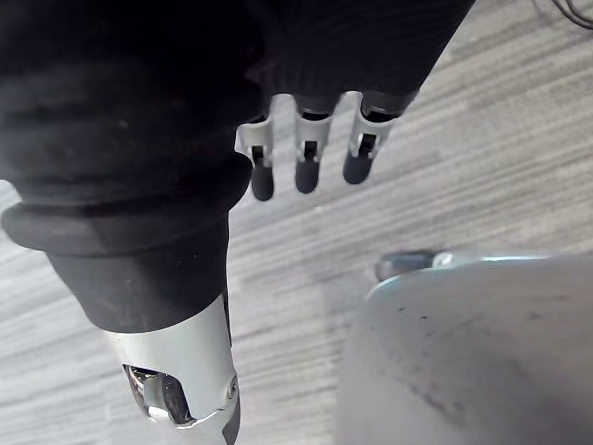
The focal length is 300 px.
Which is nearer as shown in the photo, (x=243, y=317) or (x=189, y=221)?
(x=189, y=221)

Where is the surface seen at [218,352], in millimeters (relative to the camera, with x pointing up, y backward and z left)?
(-33, -76, 20)

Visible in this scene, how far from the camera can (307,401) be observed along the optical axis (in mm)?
510

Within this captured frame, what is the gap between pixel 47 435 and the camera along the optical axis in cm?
65.4

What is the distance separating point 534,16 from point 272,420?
0.837 meters

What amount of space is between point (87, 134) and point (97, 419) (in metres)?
0.835

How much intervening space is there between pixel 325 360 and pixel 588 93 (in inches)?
24.00

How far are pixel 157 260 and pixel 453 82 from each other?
0.632 m

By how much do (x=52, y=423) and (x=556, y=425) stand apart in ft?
3.092

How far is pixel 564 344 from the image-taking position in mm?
105

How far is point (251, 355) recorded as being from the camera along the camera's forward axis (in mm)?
554

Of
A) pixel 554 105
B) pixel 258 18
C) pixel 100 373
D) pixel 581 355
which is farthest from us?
pixel 100 373

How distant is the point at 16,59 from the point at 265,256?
1.832 feet

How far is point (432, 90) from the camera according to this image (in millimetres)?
557

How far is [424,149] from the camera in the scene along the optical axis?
540 mm

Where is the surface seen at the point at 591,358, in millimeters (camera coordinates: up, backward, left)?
(-45, -97, -98)

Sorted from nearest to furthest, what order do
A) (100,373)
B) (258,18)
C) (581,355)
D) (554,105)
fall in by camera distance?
(258,18), (581,355), (554,105), (100,373)

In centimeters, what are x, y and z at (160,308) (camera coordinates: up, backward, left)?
(-1.8, -6.1, 2.8)

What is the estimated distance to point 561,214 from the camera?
46.6cm

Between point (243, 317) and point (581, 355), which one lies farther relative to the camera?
point (243, 317)

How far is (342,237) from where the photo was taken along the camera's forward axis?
1.801 feet

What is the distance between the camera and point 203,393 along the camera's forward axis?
0.074 meters

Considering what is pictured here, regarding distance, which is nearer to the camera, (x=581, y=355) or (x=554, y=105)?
(x=581, y=355)
